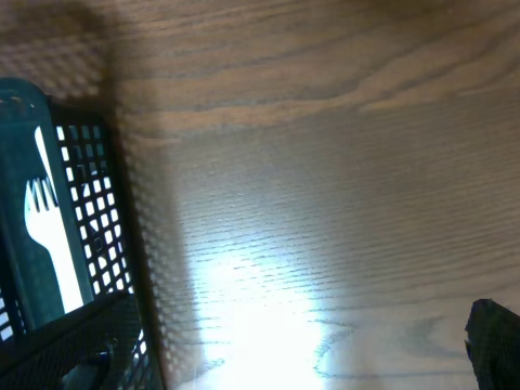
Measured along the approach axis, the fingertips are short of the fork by 16.6cm.
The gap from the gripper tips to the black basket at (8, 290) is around 29.8cm.
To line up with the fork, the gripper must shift left.
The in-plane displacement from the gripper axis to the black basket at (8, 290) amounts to 23.3cm to the left and 11.4cm down.
